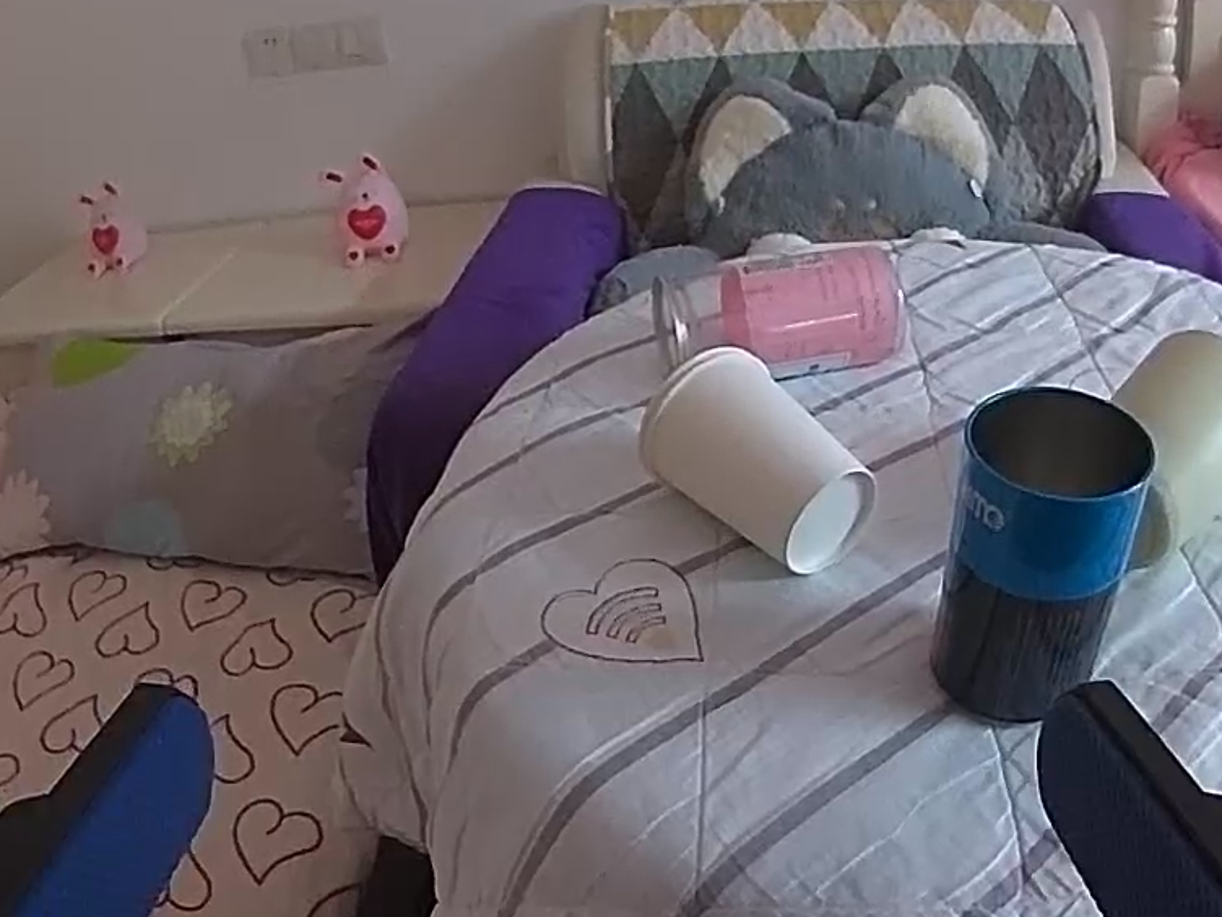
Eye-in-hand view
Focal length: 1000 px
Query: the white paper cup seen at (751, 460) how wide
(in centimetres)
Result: I'd say 6.3 centimetres.
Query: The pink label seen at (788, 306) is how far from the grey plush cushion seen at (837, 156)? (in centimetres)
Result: roughly 69.1 centimetres
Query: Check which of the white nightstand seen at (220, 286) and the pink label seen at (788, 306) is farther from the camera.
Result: I'd go with the white nightstand.
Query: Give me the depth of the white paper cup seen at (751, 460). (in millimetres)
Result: Looks like 424 millimetres.
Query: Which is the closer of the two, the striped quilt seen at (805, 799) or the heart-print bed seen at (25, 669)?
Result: Looks like the striped quilt.
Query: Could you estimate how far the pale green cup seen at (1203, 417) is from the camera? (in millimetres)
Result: Roughly 391 millimetres.
